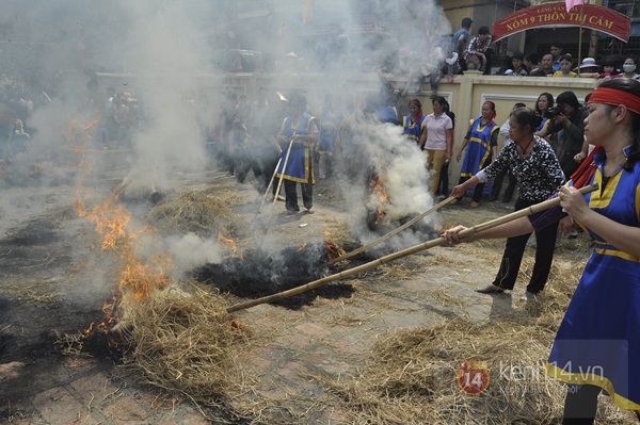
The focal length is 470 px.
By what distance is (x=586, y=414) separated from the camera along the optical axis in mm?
2219

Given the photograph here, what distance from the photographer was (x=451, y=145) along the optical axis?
30.9 ft

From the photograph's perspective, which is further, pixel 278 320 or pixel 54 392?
pixel 278 320

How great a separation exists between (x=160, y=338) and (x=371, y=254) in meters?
3.11

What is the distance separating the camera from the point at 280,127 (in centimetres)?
913

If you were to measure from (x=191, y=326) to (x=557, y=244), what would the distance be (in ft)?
18.3

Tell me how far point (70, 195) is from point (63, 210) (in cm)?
137

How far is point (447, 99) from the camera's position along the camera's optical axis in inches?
421

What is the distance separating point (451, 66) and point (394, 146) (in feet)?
10.3

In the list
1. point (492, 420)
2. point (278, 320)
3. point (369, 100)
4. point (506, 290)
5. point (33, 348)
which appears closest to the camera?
point (492, 420)

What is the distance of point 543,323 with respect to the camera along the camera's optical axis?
399 cm

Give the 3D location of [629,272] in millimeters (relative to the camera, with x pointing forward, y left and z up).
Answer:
(2049, -1364, -263)

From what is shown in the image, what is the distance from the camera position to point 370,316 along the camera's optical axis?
438cm

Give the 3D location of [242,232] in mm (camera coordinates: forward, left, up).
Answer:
(7000, 1163, -305)

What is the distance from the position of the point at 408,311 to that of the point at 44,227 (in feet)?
19.4

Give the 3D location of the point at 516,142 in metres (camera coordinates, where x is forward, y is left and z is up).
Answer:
(4.59, -1.94, 0.69)

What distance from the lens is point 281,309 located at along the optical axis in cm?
443

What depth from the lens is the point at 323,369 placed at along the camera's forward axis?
3451 mm

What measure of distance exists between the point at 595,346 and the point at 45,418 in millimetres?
3088

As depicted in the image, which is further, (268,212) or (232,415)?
(268,212)

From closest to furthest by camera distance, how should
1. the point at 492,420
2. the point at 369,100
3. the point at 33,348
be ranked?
the point at 492,420 < the point at 33,348 < the point at 369,100

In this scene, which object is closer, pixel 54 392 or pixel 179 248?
pixel 54 392

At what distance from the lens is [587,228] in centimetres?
221
